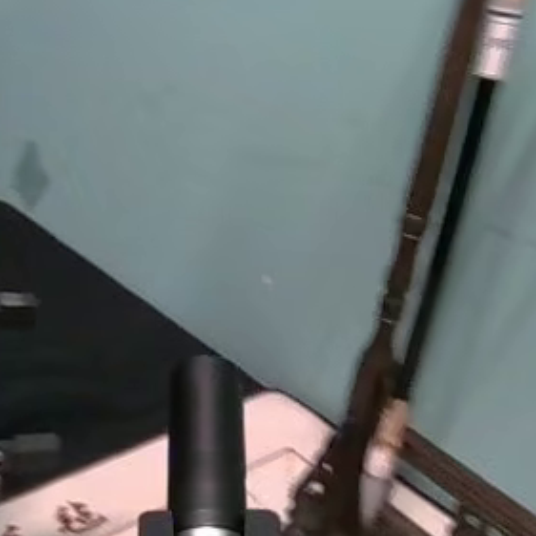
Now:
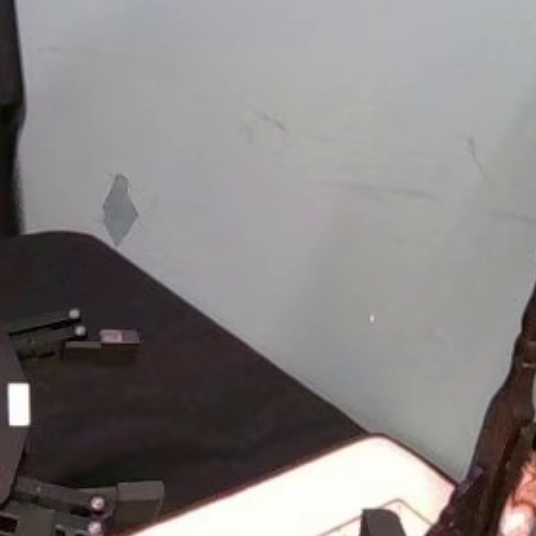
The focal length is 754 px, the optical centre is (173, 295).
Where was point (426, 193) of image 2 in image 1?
[314, 163]
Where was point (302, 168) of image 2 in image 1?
[203, 138]
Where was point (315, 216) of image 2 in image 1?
[215, 184]
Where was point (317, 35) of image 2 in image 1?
[215, 8]
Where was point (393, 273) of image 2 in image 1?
[286, 238]
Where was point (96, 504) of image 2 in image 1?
out of view
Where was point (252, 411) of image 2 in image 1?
[157, 370]
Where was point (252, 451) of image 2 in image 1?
[155, 407]
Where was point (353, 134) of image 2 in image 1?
[249, 105]
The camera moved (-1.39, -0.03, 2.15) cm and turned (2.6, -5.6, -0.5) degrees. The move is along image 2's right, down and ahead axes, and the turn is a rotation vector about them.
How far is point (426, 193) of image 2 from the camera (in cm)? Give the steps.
In image 1: (314, 163)
Lens distortion: small
Without the rotation = (314, 163) rotated by (-2.6, 5.6, 0.5) degrees = (392, 197)
Shift in x = 392 - 426 = -34 px
Pixels from centre = 392 - 173 = 219 px
Depth = (focal length * move right - pixels from centre * move ahead) / shift = (754 * (-1.39) - 219 * 2.15) / (-34) = (-1048.06 - 470.85) / (-34) = -1518.91 / (-34) = 44.7 cm
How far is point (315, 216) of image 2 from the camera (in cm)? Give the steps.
In image 1: (215, 184)
Lens distortion: small
Without the rotation = (215, 184) rotated by (-2.6, 5.6, 0.5) degrees = (290, 219)
Shift in x = 290 - 315 = -25 px
Pixels from centre = 290 - 173 = 117 px
Depth = (focal length * move right - pixels from centre * move ahead) / shift = (754 * (-1.39) - 117 * 2.15) / (-25) = (-1048.06 - 251.55) / (-25) = -1299.61 / (-25) = 52.0 cm
